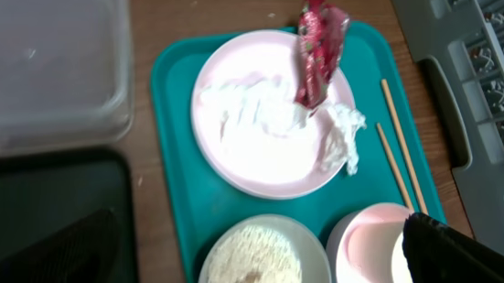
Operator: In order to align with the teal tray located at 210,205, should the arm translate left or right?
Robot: left
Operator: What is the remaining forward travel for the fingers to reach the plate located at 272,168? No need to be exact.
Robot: 20 centimetres
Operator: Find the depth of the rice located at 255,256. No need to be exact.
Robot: 29 centimetres
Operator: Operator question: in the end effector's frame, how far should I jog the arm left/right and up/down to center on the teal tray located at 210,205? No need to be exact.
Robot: left 5 centimetres and down 14 centimetres
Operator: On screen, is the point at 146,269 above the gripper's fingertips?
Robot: no
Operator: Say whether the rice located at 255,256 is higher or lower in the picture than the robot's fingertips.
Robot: lower
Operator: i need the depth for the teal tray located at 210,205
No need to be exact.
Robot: 30 centimetres
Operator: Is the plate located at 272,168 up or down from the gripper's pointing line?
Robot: down
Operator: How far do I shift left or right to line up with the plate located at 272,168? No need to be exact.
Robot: right 1 centimetre
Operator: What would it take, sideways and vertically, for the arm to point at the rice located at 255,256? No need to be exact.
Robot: left 1 centimetre and down 18 centimetres
